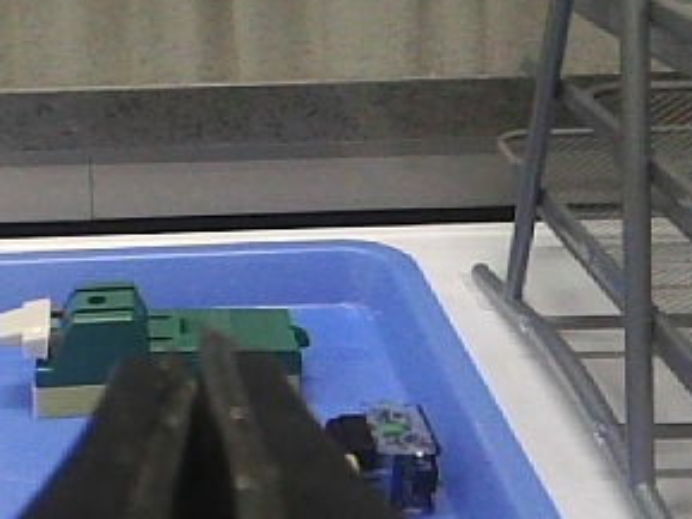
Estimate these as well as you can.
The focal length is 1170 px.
Depth to pixel (671, 27), please. Tell me briefly.
About 433 millimetres from the camera.
Compute the depth difference, pixel (288, 199) minus pixel (645, 168). Tell me briefly.
Pixel (288, 199) is 289 millimetres farther back.
Quick one: depth of pixel (475, 479)? Tell me briefly.
Its depth is about 468 millimetres.
How far into the scene is pixel (635, 422), counting from the camera? Tell me briefly.
471 millimetres.
Give me the direct distance from pixel (635, 422) to pixel (288, 199). Tell me briefly.
My estimate is 321 millimetres.
